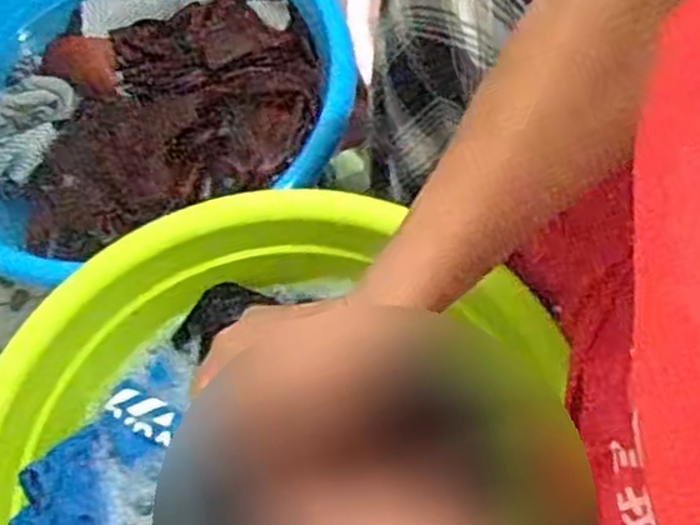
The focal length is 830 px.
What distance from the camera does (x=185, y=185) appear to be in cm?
79.8

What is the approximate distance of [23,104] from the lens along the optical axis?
0.865m

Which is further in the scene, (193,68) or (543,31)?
(193,68)

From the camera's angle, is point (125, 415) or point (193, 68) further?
point (193, 68)

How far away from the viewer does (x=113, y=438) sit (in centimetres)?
58.3

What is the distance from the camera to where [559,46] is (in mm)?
347

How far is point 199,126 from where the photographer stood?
0.815m

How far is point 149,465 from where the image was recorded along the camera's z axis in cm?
57.5

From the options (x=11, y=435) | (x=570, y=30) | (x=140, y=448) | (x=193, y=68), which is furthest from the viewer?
(x=193, y=68)

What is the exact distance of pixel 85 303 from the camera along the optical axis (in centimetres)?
55.7

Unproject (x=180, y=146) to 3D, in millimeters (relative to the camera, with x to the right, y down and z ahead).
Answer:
(-165, -113, 808)

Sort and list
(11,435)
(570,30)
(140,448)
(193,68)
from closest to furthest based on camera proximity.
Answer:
(570,30)
(11,435)
(140,448)
(193,68)

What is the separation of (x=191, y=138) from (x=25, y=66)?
217mm

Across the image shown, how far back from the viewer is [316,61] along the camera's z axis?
84.9cm

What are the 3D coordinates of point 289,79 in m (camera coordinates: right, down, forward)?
(-0.061, -0.186, 0.838)

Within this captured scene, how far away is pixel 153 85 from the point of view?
0.850 meters

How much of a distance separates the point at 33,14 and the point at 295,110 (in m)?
0.299

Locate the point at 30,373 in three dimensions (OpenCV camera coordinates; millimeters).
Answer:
(-207, 72, 539)

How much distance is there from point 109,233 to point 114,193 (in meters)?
0.042

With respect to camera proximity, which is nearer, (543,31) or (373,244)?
(543,31)

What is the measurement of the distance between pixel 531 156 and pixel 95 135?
0.584 m

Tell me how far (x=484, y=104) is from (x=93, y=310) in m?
0.319

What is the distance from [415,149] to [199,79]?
33.9 cm
